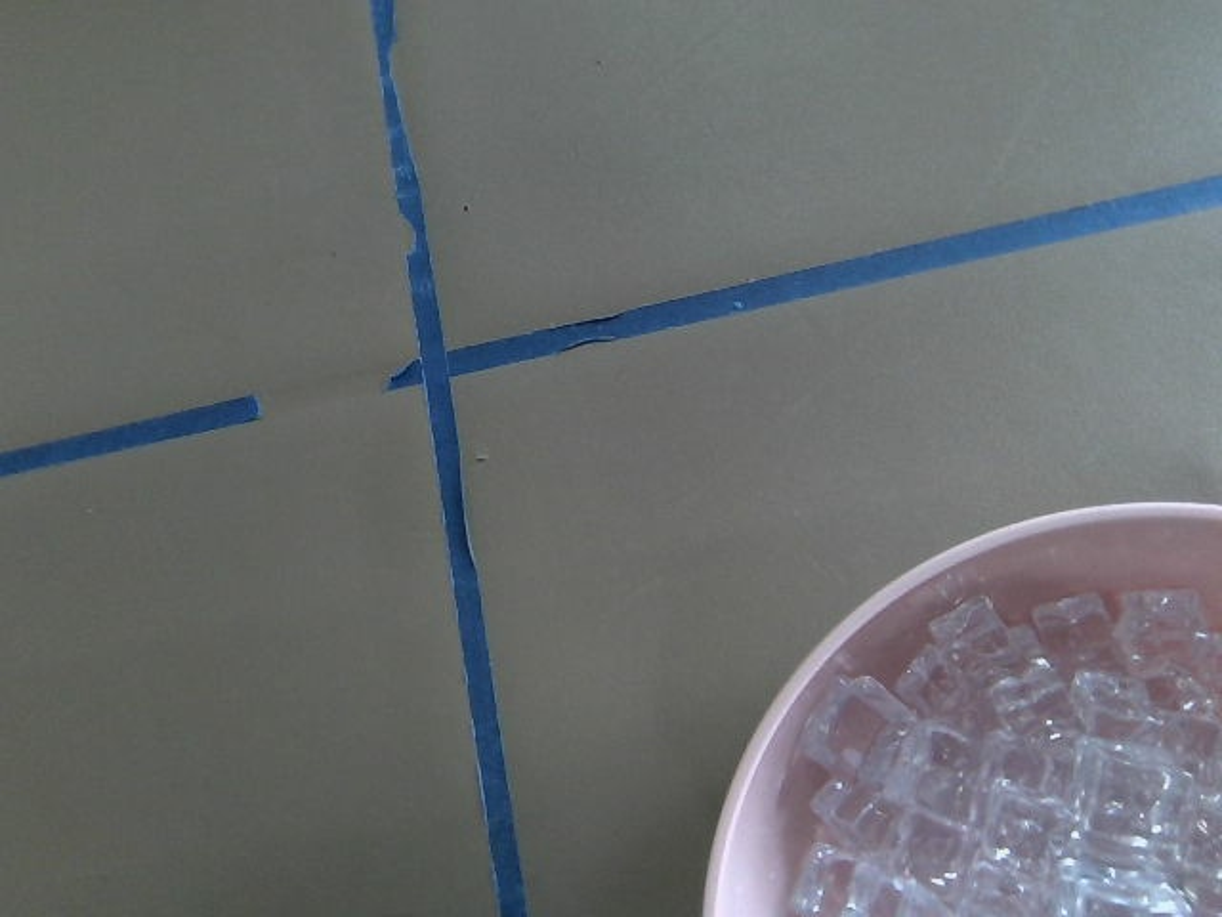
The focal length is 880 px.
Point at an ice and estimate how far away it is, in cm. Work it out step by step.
Location: (1159, 625)
Endpoints: (1159, 591), (1159, 667)
Apparent size = 667 - 591 = 76 px
True size ≈ 2.1 cm
Distance = focal length * true size / apparent size = 880 * 2.1 / 76 = 24.3 cm
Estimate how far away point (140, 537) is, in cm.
34.3
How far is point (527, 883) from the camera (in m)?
0.304
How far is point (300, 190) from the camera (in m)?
0.349
